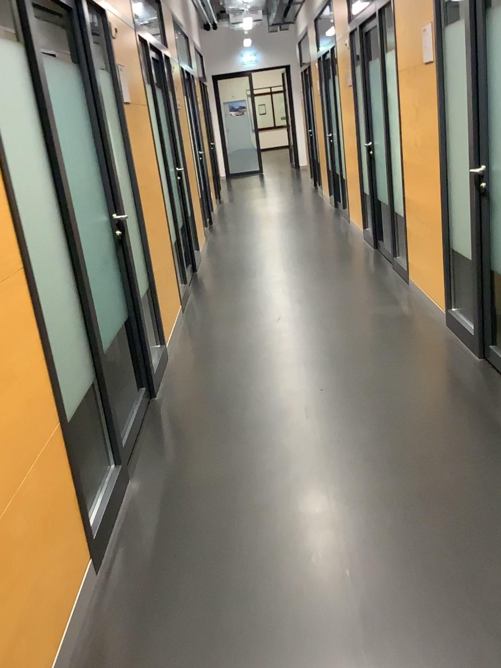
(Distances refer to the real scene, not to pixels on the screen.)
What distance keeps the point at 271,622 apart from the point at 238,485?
81cm

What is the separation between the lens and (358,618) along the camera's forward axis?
198 centimetres

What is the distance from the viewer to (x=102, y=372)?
12.0 feet

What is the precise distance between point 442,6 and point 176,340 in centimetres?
259

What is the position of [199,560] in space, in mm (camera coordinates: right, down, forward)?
(-172, 768, 2349)

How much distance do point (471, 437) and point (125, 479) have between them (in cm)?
148

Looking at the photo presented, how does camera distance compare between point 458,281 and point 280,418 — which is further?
point 458,281

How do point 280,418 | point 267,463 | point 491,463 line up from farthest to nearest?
point 280,418 → point 267,463 → point 491,463

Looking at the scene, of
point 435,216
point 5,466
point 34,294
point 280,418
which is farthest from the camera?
point 435,216

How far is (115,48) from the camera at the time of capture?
3925 millimetres

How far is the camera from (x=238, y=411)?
3.48 metres

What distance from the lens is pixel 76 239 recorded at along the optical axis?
2642 millimetres

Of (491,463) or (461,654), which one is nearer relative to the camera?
(461,654)

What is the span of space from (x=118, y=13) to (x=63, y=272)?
2.21 m

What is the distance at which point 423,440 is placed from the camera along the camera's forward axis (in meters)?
2.94

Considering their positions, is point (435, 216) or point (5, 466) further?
point (435, 216)

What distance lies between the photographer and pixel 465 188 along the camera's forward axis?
356cm

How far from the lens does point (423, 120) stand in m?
4.28

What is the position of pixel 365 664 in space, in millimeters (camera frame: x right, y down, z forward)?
(301, 869, 1820)

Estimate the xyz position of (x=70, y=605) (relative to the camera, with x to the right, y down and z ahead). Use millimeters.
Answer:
(-538, 811, 2069)

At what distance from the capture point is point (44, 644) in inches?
72.0

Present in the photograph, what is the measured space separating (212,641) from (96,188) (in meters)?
2.21

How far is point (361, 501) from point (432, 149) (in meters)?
2.51
